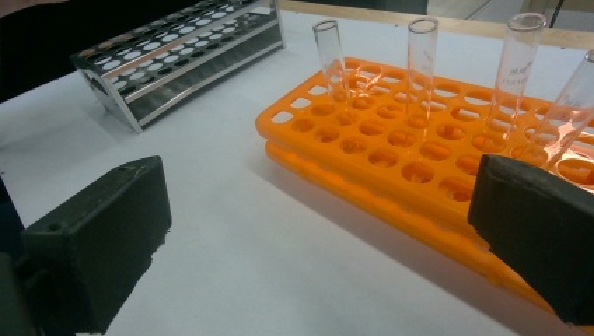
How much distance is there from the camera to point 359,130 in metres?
0.211

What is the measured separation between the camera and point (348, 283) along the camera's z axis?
0.186 m

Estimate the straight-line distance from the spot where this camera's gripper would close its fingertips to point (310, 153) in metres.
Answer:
0.098

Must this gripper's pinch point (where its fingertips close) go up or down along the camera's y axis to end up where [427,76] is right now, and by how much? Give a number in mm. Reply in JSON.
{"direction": "up", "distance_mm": 60}

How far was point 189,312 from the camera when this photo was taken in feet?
0.611

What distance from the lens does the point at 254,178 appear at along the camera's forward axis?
0.863ft

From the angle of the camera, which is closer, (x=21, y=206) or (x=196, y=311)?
(x=196, y=311)

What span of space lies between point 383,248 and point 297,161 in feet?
0.281

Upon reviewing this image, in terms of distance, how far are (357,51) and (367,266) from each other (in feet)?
1.013

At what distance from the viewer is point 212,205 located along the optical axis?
0.813 feet

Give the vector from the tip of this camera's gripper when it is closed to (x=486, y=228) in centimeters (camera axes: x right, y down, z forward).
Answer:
(4.3, 1.0, -3.1)

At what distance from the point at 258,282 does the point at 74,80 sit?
0.483m

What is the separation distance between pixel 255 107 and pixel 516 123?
0.244 meters

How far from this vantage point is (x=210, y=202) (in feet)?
0.823

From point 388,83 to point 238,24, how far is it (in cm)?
24.3

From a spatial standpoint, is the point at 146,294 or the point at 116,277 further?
the point at 146,294

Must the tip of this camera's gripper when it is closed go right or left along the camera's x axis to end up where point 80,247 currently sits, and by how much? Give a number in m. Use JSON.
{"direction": "left", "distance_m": 0.049}

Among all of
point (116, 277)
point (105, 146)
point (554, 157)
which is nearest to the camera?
point (116, 277)

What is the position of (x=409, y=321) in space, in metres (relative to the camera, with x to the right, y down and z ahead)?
(0.062, 0.084, 0.165)

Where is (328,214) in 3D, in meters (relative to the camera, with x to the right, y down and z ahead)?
(0.024, 0.035, 0.224)

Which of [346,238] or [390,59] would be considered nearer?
[346,238]

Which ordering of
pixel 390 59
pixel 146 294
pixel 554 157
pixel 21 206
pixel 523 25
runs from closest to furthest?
1. pixel 523 25
2. pixel 554 157
3. pixel 146 294
4. pixel 21 206
5. pixel 390 59

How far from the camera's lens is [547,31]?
0.406 meters

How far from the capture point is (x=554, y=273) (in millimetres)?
66

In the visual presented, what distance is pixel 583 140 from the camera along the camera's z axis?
176 mm

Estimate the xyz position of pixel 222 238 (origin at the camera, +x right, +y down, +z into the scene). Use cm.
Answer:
(-5.5, 5.2, 22.3)

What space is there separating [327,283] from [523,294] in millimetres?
102
